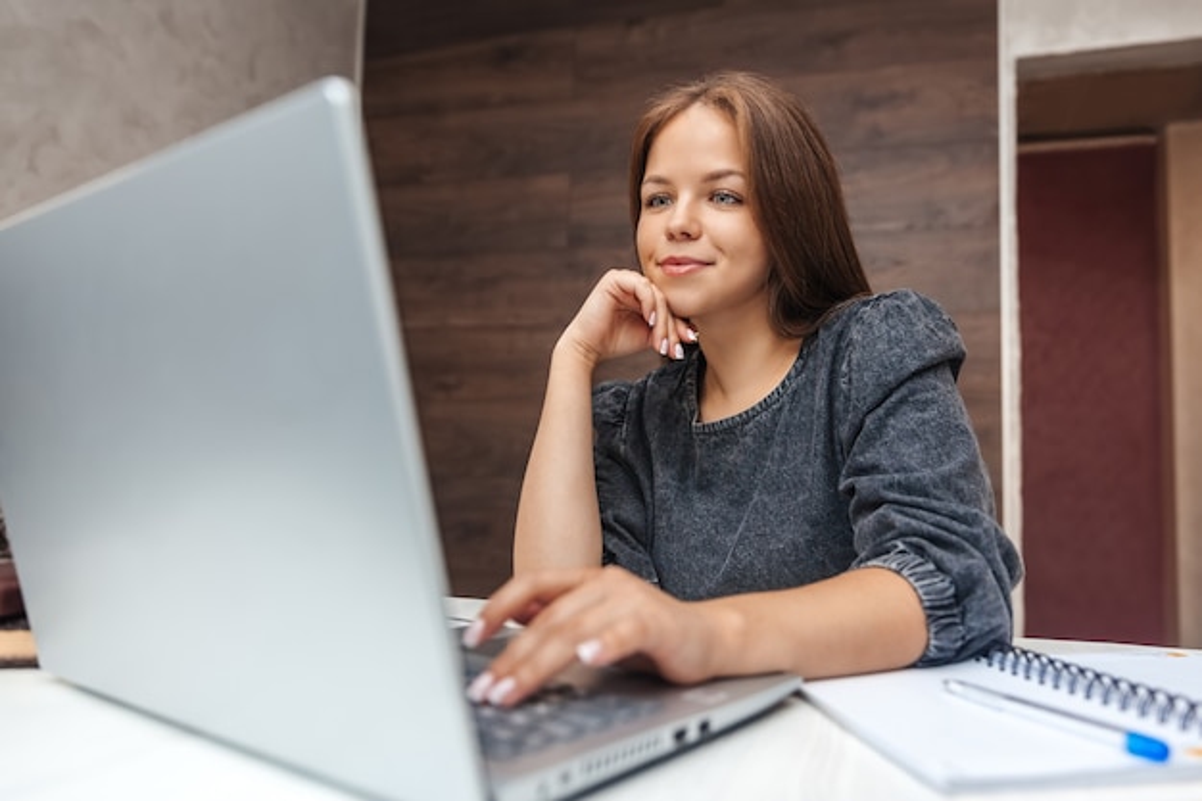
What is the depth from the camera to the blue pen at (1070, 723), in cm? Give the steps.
Edge pixels: (943, 681), (1170, 756)
Physical size parallel to the image plane ≈ 13.1 cm
Size in the image = √((1170 - 943)² + (756 - 681)²) = 239 px
Focal length ≈ 940 px
Depth = focal length · physical size / size in the image = 940 · 13.1 / 239 = 51.5 cm
